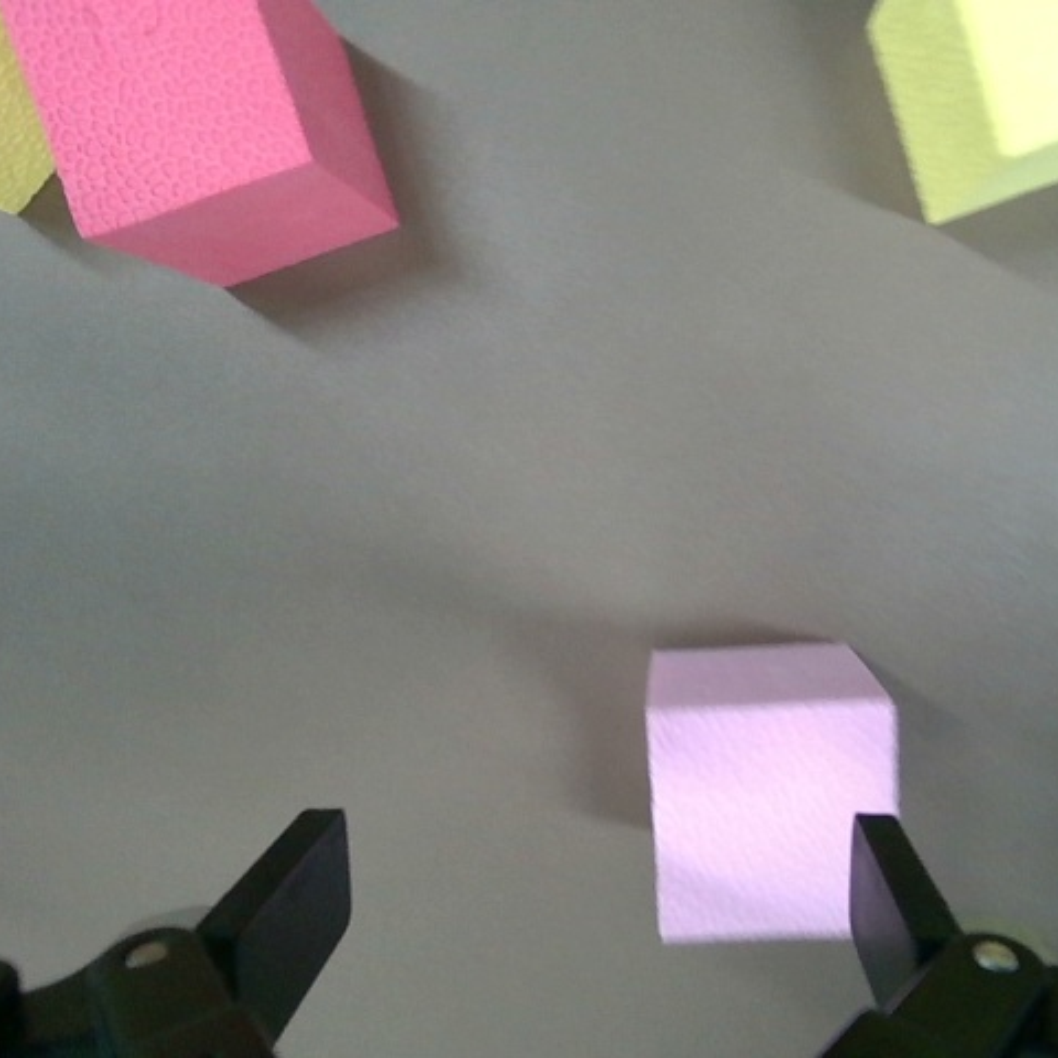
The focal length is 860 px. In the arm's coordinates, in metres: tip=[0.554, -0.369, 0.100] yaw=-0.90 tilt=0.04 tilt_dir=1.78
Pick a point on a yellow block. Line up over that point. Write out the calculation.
Yellow block: at (1021, 98)
Going straight down, the gripper lands at: (631, 710)
Error right in the picture ≈ 0.095 m
Error up in the picture ≈ 0.158 m
Picture right, in the arm's axes = (cos(yaw), sin(yaw)) = (cos(-0.90), sin(-0.90)) = (0.622, -0.783)
Picture up, in the arm's axes = (-sin(yaw), cos(yaw)) = (0.783, 0.622)
Move = error right · picture right + error up · picture up = 0.095 · (0.622, -0.783) + 0.158 · (0.783, 0.622) = (0.183, 0.024) m
New position = tip + move = (0.554, -0.369) + (0.183, 0.024) = (0.737, -0.345) m
Length of the move = √(0.183² + 0.024²) = 0.185 m
Already lined up (within 0.02 m)? 0.185 ≥ 0.02, so no
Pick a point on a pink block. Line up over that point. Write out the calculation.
Pink block: at (770, 739)
Going straight down, the gripper lands at: (631, 710)
Error right in the picture ≈ 0.038 m
Error up in the picture ≈ 0.011 m (measured parallel to the ground, though from here the point appears below the landing spot)
Picture right, in the arm's axes = (cos(yaw), sin(yaw)) = (cos(-0.90), sin(-0.90)) = (0.622, -0.783)
Picture up, in the arm's axes = (-sin(yaw), cos(yaw)) = (0.783, 0.622)
Move = error right · picture right + error up · picture up = 0.038 · (0.622, -0.783) + 0.011 · (0.783, 0.622) = (0.032, -0.023) m
New position = tip + move = (0.554, -0.369) + (0.032, -0.023) = (0.586, -0.392) m
Length of the move = √(0.032² + (-0.023)²) = 0.039 m
Already lined up (within 0.02 m)? 0.039 ≥ 0.02, so no
